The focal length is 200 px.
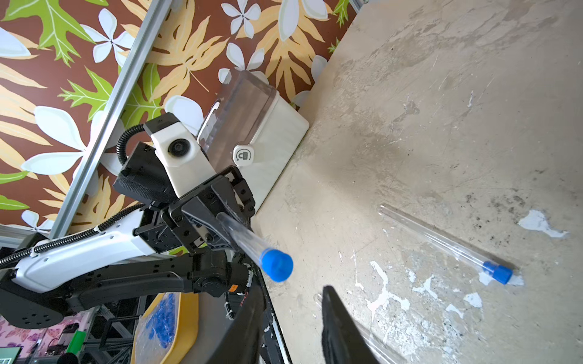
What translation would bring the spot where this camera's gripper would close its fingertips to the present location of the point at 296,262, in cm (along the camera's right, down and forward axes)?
(1.3, 11.0, 33.9)

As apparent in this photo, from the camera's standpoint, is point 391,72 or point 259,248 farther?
point 391,72

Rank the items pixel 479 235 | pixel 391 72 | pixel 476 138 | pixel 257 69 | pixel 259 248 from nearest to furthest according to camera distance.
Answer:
pixel 259 248, pixel 479 235, pixel 476 138, pixel 391 72, pixel 257 69

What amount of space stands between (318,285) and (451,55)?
435 millimetres

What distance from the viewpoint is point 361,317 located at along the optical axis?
11.95 inches

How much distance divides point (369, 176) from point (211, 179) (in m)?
0.272

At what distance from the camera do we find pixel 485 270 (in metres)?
0.219

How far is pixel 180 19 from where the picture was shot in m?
0.489

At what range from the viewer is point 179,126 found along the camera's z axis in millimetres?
203

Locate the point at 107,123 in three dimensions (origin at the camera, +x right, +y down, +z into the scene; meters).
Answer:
(-0.440, -0.129, 0.490)

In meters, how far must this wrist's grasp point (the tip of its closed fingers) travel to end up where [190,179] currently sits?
0.191

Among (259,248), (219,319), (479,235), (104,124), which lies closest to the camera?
(259,248)

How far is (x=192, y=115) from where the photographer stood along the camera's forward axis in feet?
1.932

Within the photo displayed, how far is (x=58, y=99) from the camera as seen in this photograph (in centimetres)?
45.8

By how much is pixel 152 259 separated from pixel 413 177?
55.0cm

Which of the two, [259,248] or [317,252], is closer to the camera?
[259,248]

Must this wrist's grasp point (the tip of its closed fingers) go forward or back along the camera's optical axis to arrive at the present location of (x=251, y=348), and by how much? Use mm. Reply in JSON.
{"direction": "back", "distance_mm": 25}

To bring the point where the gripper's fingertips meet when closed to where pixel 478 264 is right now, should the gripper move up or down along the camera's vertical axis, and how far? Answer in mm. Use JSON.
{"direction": "down", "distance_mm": 37}

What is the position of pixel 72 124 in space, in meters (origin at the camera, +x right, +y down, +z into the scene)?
(-0.519, -0.125, 0.486)

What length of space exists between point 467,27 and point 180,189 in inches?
19.54

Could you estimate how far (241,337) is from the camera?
6.4cm

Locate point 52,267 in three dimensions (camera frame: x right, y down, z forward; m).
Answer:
(-0.351, 0.119, 0.301)

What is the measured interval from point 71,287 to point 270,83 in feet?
2.052

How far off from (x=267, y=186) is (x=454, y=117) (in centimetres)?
43.3

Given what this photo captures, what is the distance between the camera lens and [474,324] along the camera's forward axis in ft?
0.714

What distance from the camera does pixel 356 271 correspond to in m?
0.332

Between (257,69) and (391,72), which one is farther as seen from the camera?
(257,69)
